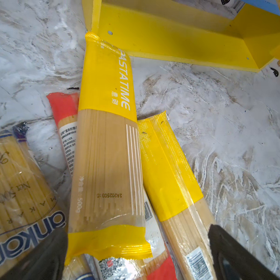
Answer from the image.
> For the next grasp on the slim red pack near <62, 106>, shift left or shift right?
Pretty sure it's left.
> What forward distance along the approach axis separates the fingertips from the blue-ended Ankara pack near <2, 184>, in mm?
Looks like 66 millimeters.
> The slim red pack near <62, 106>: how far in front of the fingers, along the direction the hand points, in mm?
It's 152 millimeters.
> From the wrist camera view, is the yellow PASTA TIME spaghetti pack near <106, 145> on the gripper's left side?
Yep.
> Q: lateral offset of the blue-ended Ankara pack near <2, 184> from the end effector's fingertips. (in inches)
About 5.3 inches left.
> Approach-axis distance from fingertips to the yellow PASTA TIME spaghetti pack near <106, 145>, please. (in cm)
Looks like 10.7 centimeters.
